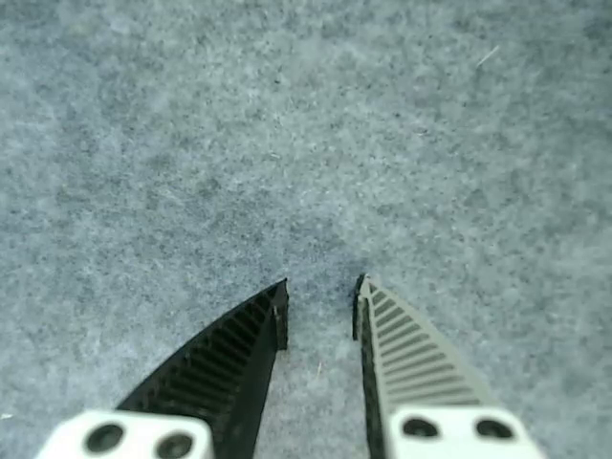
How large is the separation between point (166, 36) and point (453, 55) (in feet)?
0.26

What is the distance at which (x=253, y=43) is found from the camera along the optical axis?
118mm

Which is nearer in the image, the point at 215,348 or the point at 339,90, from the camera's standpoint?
the point at 215,348

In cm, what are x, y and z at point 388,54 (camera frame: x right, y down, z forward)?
(2.2, -4.6, 11.6)

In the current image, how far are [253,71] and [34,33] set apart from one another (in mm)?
63

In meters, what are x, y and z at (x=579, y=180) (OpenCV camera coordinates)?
(0.073, -0.013, 0.116)

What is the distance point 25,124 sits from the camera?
12.4 centimetres

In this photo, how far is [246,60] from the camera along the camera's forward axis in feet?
0.39

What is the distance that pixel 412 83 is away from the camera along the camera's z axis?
11.6 centimetres

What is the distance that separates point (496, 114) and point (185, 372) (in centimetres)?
10.0

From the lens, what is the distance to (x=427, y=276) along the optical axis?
0.399 feet

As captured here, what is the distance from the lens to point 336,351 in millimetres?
126

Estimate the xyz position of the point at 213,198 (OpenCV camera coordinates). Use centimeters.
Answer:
(-2.6, -0.8, 12.3)

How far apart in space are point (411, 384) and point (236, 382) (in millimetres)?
35

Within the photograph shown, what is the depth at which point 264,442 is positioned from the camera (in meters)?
0.13

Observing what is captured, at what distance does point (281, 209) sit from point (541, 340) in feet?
0.27

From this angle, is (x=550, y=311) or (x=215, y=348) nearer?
(x=215, y=348)

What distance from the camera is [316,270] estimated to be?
12.4cm

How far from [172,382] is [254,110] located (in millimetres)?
73

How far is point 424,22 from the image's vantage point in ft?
0.38
